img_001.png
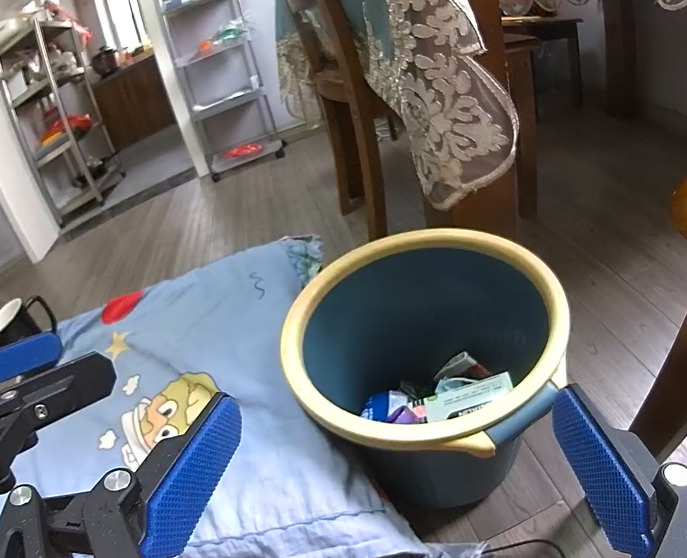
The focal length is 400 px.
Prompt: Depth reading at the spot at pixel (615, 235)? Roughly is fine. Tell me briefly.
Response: I'd say 74 cm.

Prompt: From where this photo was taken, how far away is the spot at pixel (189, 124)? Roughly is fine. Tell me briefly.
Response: I'd say 166 cm.

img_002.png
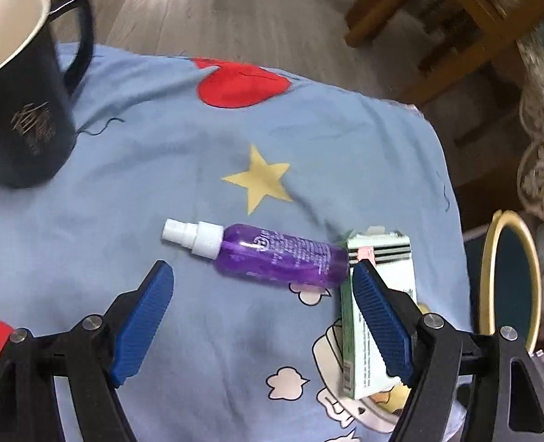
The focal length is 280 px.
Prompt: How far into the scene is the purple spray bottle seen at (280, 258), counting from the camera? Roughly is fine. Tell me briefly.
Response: 18 cm from the camera.

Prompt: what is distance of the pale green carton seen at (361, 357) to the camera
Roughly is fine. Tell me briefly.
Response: The pale green carton seen at (361, 357) sits about 19 cm away.

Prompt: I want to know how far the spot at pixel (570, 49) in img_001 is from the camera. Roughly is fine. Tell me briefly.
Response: About 131 cm from the camera.

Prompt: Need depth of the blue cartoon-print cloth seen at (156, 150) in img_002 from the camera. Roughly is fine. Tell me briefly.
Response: I'd say 19 cm.

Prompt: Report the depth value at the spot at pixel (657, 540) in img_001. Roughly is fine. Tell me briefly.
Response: Estimated at 4 cm.

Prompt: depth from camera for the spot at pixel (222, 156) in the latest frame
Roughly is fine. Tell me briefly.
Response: The spot at pixel (222, 156) in the latest frame sits about 21 cm away.

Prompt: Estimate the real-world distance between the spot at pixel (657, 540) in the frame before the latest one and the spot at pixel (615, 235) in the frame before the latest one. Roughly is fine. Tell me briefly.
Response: ~89 cm

